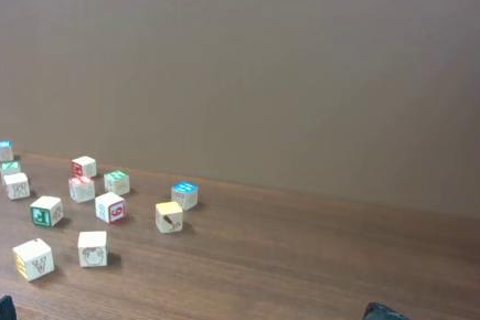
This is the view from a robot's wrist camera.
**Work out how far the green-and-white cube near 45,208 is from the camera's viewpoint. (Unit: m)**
0.476 meters.

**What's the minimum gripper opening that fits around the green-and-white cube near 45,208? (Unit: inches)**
1.6 inches.

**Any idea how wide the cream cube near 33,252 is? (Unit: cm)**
3.8 centimeters.

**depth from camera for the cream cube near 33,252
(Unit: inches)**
15.1 inches.

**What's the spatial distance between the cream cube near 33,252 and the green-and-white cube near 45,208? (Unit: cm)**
10.4 centimeters.

